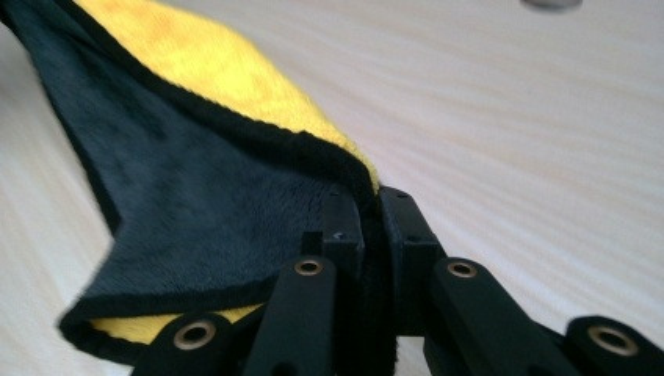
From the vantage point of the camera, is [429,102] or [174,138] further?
[429,102]

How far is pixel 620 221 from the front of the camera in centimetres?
16.6

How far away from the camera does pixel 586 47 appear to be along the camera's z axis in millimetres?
249

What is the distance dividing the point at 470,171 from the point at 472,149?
1.7 cm

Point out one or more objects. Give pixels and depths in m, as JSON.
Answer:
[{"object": "cloth", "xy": [202, 204], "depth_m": 0.179}]

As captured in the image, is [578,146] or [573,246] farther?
[578,146]

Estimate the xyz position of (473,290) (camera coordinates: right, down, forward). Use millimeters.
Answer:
(25, 18, 61)

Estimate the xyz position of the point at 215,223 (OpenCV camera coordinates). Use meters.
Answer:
(-0.058, 0.018, 0.171)

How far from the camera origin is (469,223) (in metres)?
0.17

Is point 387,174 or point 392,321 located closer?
point 392,321

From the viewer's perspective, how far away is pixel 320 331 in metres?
0.05

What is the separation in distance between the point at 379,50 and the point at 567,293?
21.2cm

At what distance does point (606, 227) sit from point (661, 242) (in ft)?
0.07

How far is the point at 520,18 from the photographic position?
281 millimetres

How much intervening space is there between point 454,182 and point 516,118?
67 millimetres

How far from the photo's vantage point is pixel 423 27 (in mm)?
289

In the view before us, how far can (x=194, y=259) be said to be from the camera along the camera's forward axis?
15.7 cm

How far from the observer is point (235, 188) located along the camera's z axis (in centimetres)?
18.0
